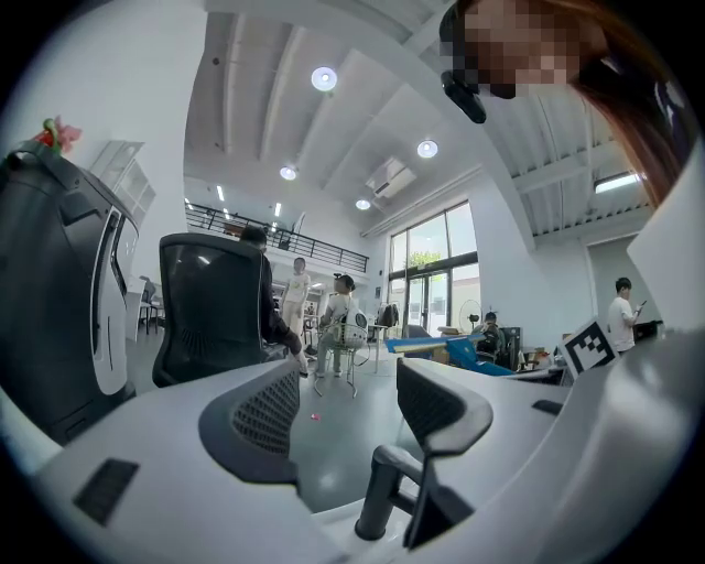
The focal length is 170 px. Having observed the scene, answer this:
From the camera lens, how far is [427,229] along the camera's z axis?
5.78 m

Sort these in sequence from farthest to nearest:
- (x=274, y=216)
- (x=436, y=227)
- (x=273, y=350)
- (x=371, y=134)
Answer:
(x=274, y=216)
(x=436, y=227)
(x=371, y=134)
(x=273, y=350)

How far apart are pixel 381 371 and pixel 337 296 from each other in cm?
166.3

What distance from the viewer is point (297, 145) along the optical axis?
16.766 ft

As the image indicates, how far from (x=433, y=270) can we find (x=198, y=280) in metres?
5.75

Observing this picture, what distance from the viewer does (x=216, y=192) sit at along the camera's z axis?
16.838 feet

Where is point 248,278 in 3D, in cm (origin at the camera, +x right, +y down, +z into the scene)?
(-32.3, -0.7, 47.4)

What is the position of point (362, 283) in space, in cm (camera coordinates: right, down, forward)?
(52.5, 15.5, 782.9)

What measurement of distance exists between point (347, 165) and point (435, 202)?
345.7 centimetres

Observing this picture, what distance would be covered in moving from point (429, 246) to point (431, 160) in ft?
9.72

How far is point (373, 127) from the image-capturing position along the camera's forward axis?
3920mm

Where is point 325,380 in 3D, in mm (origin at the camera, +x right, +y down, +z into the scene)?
(-341, 1305, 1965)

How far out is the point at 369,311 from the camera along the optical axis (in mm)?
7217

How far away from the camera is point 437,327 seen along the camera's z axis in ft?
14.03

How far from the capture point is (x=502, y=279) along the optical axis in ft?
10.14

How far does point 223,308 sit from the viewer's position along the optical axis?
47.6cm

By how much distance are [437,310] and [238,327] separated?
5354 millimetres

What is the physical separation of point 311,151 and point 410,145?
348.7 centimetres

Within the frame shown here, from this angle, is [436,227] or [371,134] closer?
[371,134]

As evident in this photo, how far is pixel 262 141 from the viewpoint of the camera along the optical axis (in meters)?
4.67

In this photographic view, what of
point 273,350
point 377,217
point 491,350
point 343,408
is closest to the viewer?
point 273,350

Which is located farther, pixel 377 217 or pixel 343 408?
pixel 377 217

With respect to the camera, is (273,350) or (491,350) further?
(491,350)
